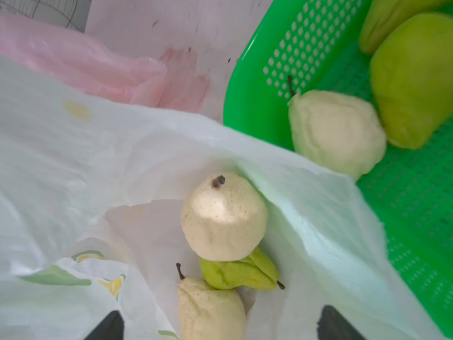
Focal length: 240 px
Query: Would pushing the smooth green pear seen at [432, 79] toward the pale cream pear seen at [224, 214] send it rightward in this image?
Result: no
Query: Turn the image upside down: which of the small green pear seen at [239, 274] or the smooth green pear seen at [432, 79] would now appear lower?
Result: the smooth green pear
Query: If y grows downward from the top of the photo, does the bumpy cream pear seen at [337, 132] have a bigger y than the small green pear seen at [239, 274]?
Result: no
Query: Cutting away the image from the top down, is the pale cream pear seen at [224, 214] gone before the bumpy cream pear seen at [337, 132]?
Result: no
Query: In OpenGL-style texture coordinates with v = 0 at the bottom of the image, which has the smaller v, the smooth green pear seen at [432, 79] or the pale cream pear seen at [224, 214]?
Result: the pale cream pear
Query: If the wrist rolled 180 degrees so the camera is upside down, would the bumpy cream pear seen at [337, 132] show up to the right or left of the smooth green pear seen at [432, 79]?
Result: right
